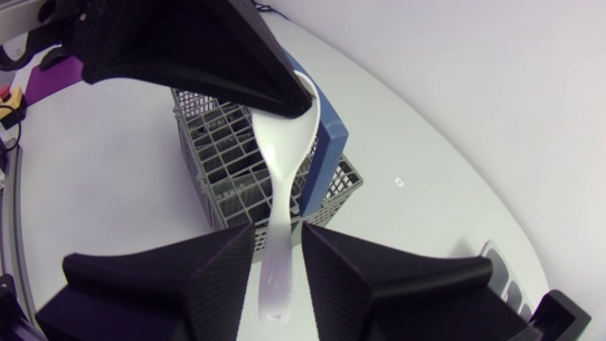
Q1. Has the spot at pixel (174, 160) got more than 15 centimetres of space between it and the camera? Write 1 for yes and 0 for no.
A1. 1

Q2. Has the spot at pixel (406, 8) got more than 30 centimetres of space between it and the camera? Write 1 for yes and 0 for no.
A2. 1

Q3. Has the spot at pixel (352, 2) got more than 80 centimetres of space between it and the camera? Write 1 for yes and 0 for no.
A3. 0

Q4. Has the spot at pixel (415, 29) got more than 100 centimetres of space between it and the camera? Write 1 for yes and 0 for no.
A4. 0

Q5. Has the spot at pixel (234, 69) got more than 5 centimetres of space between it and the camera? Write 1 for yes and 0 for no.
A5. 1

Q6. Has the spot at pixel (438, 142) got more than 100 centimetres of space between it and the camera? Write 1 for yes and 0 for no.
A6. 0

